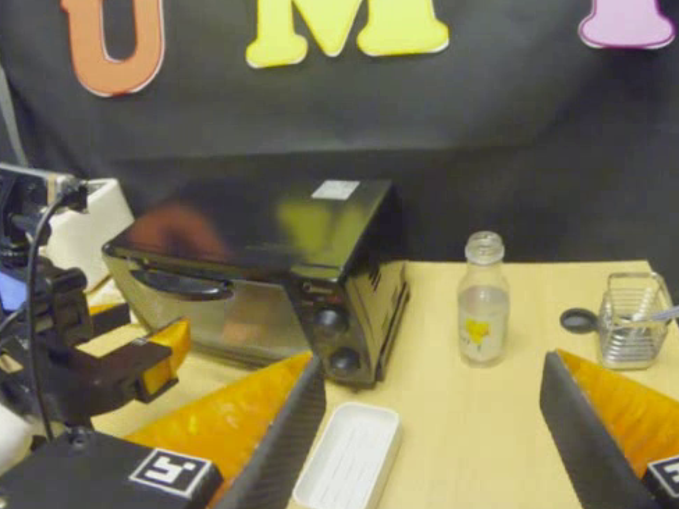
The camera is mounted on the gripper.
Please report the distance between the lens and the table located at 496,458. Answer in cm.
39.7 centimeters
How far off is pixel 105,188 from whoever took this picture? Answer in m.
0.827 meters
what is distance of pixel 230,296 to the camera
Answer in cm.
48.1 centimeters
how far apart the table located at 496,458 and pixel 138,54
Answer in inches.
37.6 inches
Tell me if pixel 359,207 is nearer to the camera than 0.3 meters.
no
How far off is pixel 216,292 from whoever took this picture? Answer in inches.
18.3 inches
